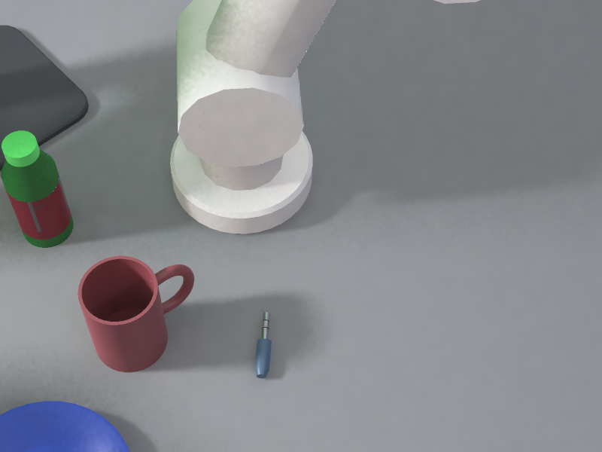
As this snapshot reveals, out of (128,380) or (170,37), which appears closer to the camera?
(128,380)

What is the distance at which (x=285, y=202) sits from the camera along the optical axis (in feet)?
3.095

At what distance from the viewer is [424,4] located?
1.140m

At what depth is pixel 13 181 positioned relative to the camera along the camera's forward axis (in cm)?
86.7

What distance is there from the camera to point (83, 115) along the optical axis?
3.386ft

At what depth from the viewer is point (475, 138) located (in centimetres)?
103.3

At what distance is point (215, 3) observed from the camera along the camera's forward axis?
0.853m

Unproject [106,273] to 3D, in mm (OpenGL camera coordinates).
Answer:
(-168, -41, -849)

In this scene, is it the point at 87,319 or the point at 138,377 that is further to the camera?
the point at 138,377

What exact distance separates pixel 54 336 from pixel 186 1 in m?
0.441

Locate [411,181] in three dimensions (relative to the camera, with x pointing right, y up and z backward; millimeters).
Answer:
(113, 46, -1001)

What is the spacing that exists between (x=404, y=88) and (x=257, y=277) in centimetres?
28.4

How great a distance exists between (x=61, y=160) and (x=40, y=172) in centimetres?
14.0

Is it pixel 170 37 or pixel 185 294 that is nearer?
pixel 185 294

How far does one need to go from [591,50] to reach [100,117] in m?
0.549

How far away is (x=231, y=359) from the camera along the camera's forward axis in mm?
888

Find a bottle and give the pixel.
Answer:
[35, 190]

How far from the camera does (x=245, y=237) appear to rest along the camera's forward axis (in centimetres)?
95.9
